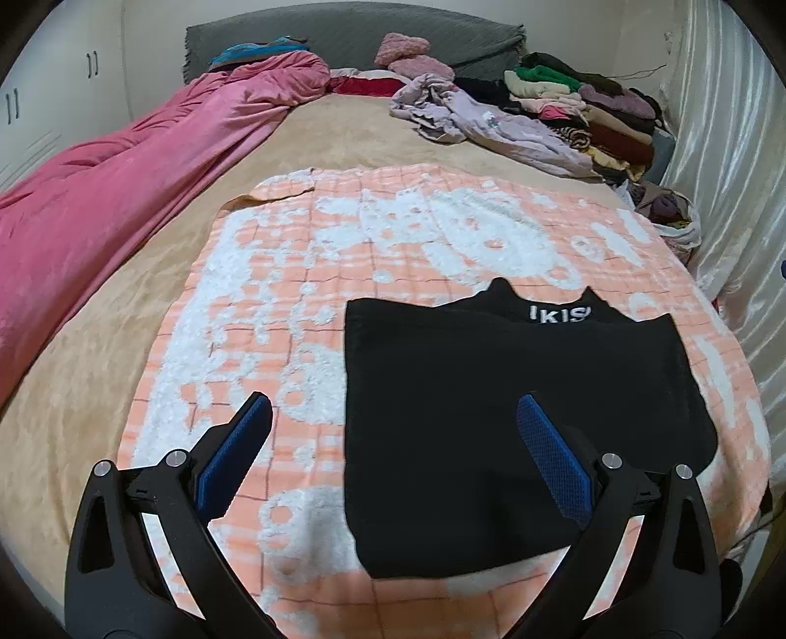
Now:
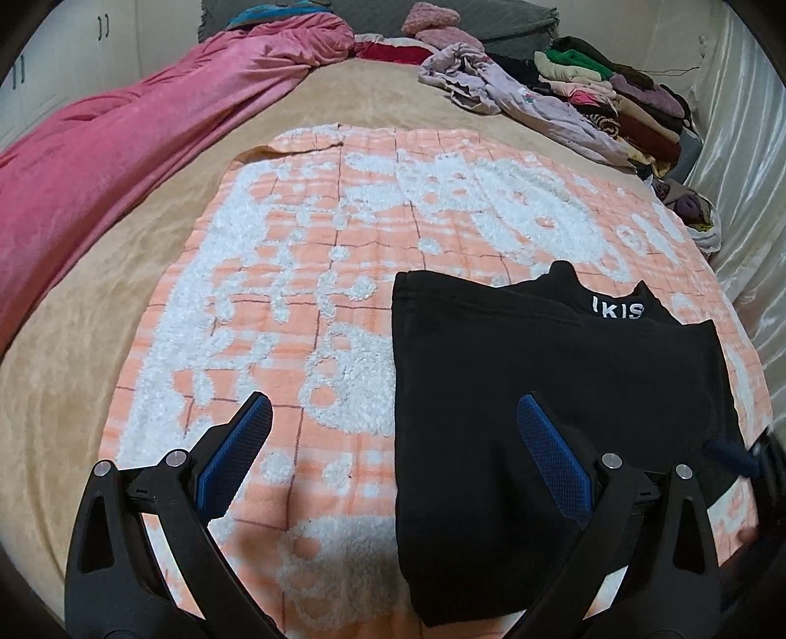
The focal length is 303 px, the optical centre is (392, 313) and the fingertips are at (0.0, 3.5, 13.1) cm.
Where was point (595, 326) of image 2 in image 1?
[531, 331]
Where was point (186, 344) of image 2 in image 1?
[190, 364]
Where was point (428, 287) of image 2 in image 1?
[370, 311]
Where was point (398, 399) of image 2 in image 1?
[348, 398]
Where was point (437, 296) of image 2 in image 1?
[378, 318]
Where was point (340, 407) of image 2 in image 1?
[306, 405]
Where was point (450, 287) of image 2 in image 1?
[390, 310]
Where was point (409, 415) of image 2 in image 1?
[355, 409]
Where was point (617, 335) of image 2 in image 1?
[557, 337]
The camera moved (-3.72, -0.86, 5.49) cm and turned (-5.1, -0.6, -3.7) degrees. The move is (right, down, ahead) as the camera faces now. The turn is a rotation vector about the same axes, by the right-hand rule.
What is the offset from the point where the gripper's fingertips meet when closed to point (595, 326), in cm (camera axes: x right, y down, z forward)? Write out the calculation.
In image 1: (531, 331)
Lens distortion: too large to triangulate
Depth ≈ 21.8 cm
Right of the camera ≈ 17.5 cm
Down from the camera ≈ 1.1 cm
From the fingertips = (right, down, depth) - fingertips = (17.5, 1.1, 21.8) - (0.0, 3.5, 13.1) = (17.5, -2.4, 8.7) cm
Between the fingers? no
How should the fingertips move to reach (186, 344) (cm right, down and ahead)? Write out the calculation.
In image 1: (190, 364)
Lens distortion: too large to triangulate
Depth ≈ 18.2 cm
Right of the camera ≈ -14.9 cm
Down from the camera ≈ 2.3 cm
From the fingertips = (right, down, depth) - fingertips = (-14.9, 2.3, 18.2) - (0.0, 3.5, 13.1) = (-14.9, -1.2, 5.1) cm
Between the fingers? no
